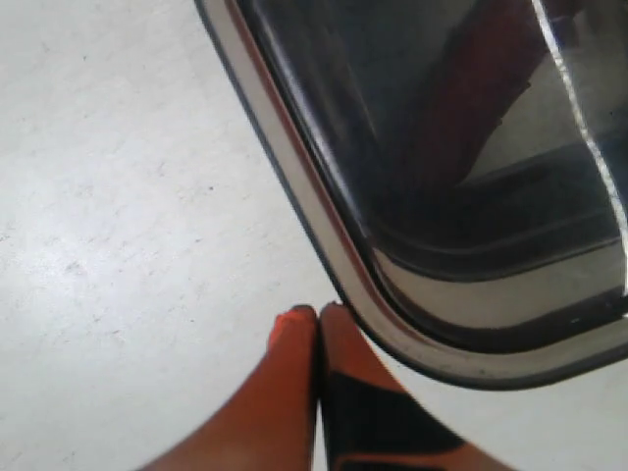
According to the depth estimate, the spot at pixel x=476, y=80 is 18 cm from the camera.
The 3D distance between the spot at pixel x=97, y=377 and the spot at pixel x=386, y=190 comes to 16 cm.
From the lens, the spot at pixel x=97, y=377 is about 22 cm away.
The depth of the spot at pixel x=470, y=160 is 18 cm.
